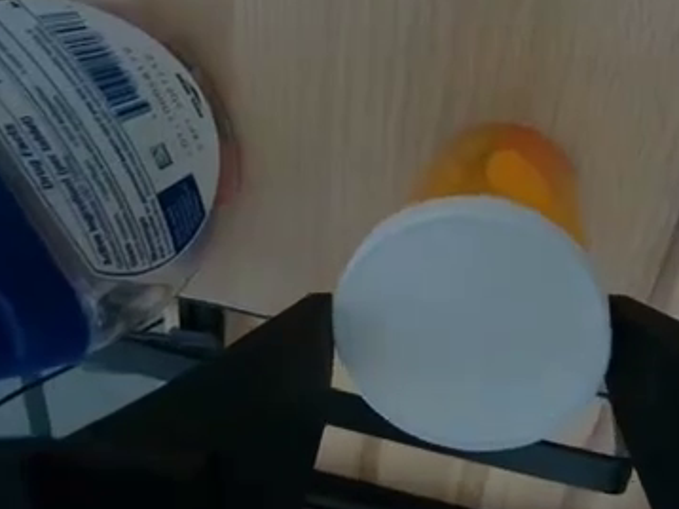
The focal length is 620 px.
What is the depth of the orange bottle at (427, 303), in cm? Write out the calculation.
True span: about 4.0 cm
Edges: (334, 327), (588, 264)
Span in pixels = sqrt((588 - 334)^2 + (327 - 264)^2) = 262 px
Distance from the camera = focal length * true span / span in pixels = 620 * 4.0 / 262 = 9.5 cm
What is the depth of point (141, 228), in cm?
12.3
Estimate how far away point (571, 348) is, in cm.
9.1
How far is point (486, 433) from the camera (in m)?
0.098
